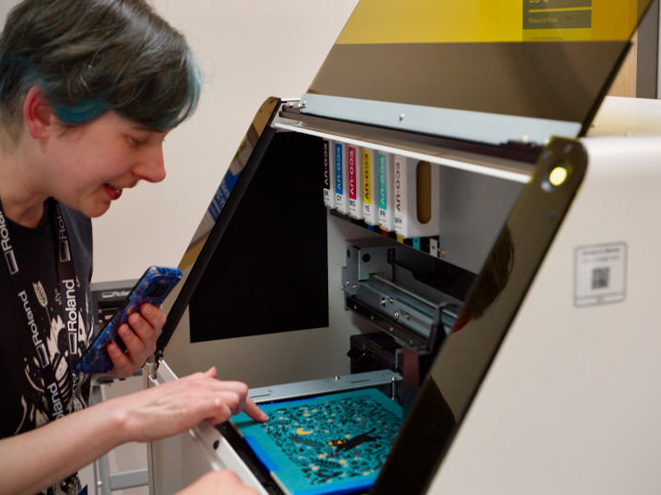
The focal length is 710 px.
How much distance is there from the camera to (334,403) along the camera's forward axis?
1.33 metres

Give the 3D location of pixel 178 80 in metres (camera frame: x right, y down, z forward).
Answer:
(-0.25, -0.27, 1.17)

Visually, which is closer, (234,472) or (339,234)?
(234,472)

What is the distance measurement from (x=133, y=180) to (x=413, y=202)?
484 mm

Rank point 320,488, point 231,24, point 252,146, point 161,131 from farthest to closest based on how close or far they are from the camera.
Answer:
point 231,24 > point 252,146 > point 161,131 > point 320,488

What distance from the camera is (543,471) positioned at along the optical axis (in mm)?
818

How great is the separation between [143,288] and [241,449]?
1.33 ft

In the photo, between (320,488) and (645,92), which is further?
(645,92)

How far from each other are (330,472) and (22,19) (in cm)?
86

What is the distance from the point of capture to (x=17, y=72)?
1165 millimetres

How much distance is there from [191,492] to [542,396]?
474mm

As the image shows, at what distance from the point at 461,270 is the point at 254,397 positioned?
18.1 inches

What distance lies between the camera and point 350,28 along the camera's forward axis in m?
1.58

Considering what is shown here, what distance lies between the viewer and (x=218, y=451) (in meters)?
1.12

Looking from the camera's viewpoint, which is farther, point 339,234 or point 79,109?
point 339,234

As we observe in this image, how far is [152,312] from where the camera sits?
56.7 inches

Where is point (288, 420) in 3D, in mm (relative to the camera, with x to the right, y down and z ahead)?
(-73, 304, 1260)

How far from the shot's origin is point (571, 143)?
2.42 ft

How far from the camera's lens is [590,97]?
807 millimetres

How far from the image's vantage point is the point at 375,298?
1.53 m

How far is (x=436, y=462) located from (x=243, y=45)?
294 cm

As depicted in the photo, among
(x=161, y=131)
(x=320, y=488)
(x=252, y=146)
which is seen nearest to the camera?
(x=320, y=488)

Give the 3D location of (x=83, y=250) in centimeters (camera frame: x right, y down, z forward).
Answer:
(-52, 1, 151)
